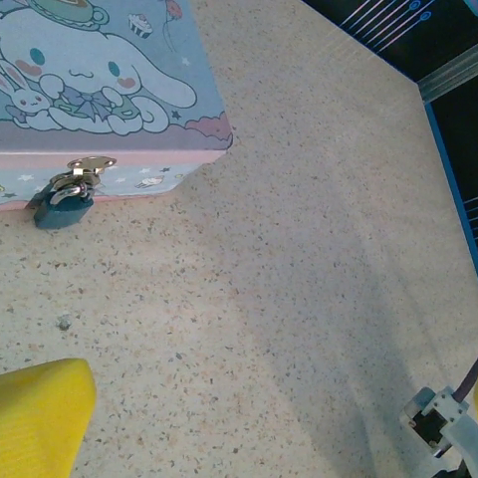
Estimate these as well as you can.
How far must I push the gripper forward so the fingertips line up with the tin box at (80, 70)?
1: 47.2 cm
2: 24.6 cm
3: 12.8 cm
3
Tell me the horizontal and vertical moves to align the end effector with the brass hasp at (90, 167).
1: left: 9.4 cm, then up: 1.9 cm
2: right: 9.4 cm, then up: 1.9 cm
1
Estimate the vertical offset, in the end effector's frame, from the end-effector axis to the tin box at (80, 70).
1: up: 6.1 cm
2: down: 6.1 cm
1
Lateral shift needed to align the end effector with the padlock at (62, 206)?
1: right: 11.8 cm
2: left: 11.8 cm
2
